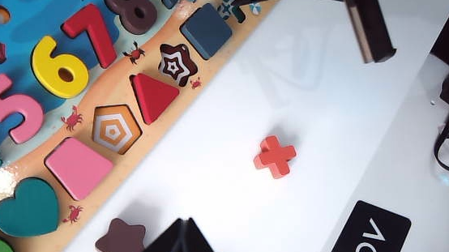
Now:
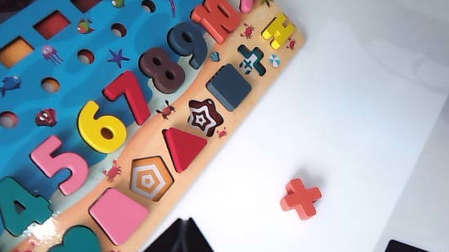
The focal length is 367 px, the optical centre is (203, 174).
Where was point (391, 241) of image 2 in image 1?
[358, 201]
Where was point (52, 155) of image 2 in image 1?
[1, 96]
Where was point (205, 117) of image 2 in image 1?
[178, 65]
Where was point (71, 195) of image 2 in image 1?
[24, 144]
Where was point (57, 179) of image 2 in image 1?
[8, 125]
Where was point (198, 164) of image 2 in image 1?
[168, 116]
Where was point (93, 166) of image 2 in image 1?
[50, 112]
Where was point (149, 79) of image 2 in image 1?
[116, 16]
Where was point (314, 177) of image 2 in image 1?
[289, 135]
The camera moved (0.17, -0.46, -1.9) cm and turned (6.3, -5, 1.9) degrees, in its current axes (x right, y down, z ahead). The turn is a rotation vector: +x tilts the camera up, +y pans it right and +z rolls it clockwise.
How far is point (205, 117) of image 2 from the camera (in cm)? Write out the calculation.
In image 1: (178, 65)
Lens distortion: small
Corrected for the turn = (178, 65) rotated by (-6.3, 5, -1.9) degrees = (207, 108)
Parallax in y = 108 − 117 = -9 px, too small to triangulate
Depth by eye ≈ 31.9 cm
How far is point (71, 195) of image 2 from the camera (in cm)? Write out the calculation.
In image 1: (24, 144)
Lens distortion: small
Corrected for the turn = (24, 144) rotated by (-6.3, 5, -1.9) degrees = (62, 190)
Parallax in x = 62 − 71 = -9 px, too small to triangulate
Depth by eye ≈ 25.8 cm
